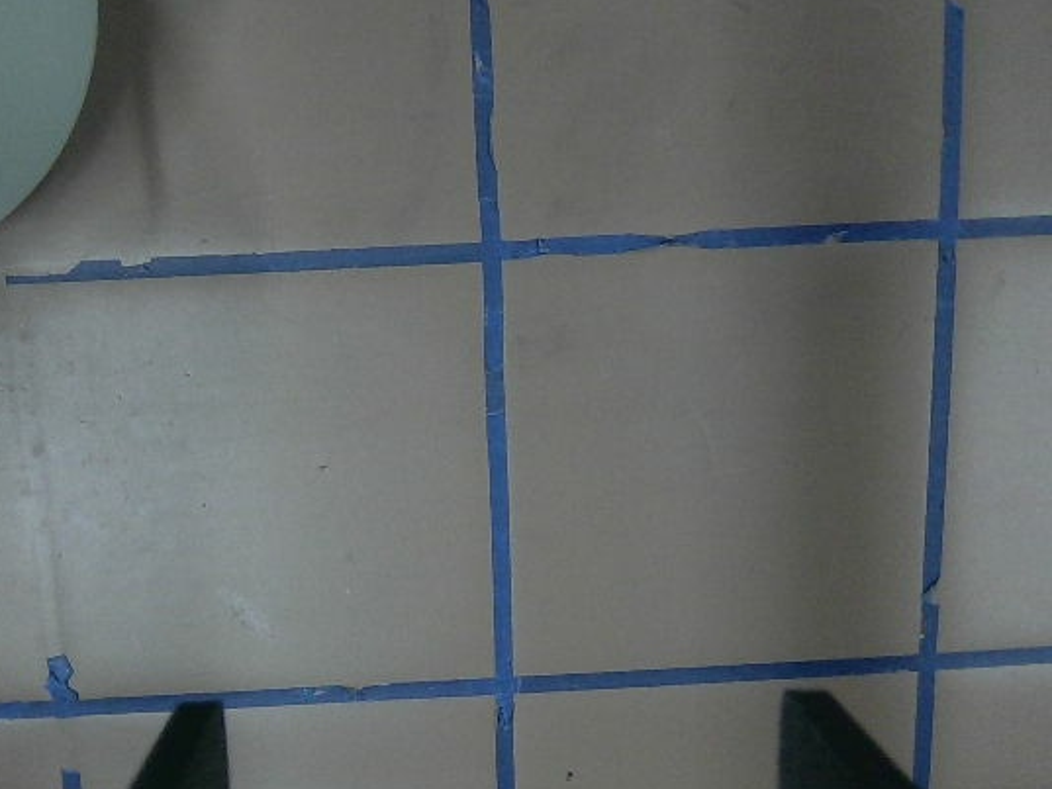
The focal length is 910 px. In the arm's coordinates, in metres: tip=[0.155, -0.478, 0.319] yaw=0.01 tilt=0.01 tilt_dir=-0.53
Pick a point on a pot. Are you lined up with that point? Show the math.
Pot: at (12, 98)
Going straight down, the gripper lands at: (450, 439)
Gap right in the picture ~ -0.174 m
Gap up in the picture ~ 0.158 m
Picture right, in the arm's axes = (cos(yaw), sin(yaw)) = (cos(0.01), sin(0.01)) = (1.000, 0.010)
Picture up, in the arm's axes = (-sin(yaw), cos(yaw)) = (-0.010, 1.000)
Move = gap right * picture right + gap up * picture up = -0.174 * (1.000, 0.010) + 0.158 * (-0.010, 1.000) = (-0.176, 0.156) m
Goal = tip + move = (0.155, -0.478) + (-0.176, 0.156) = (-0.021, -0.322) m
Length of the move = sqrt((-0.176)**2 + 0.156**2) = 0.235 m
Lined up (within 0.02 m)? 0.235 >= 0.02, so no
